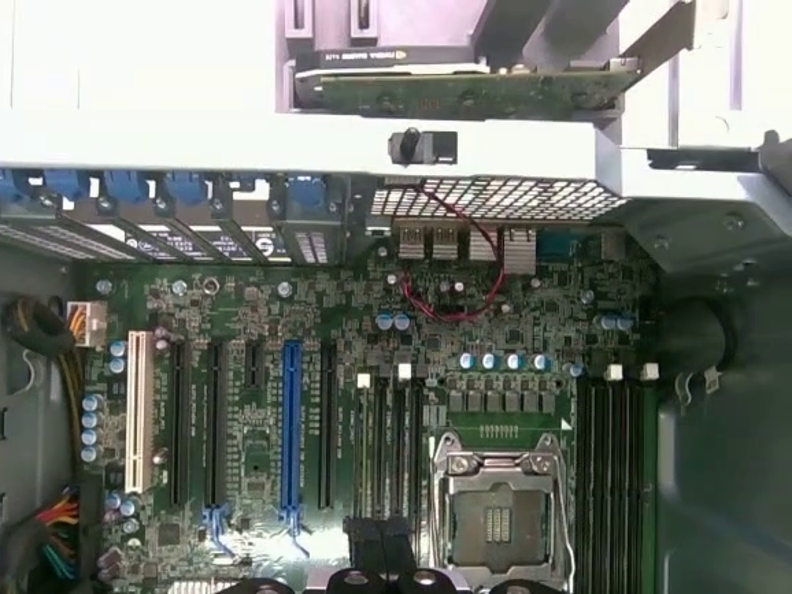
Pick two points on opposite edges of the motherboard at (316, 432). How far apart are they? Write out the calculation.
Real size ≈ 31.2 cm
Opposite edges: (82, 449), (641, 409)
Size in pixels = √((641 - 82)² + (449 - 409)²) = 560 px
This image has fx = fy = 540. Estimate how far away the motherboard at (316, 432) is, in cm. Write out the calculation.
Depth = focal length · real size / size in pixels = 540 · 31.2 / 560 = 30.1 cm
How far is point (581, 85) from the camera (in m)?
0.249
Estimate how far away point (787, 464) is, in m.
0.221
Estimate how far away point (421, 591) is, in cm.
9.5
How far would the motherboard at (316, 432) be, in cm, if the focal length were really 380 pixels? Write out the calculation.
Depth = focal length · real size / size in pixels = 380 · 31.2 / 560 = 21.2 cm
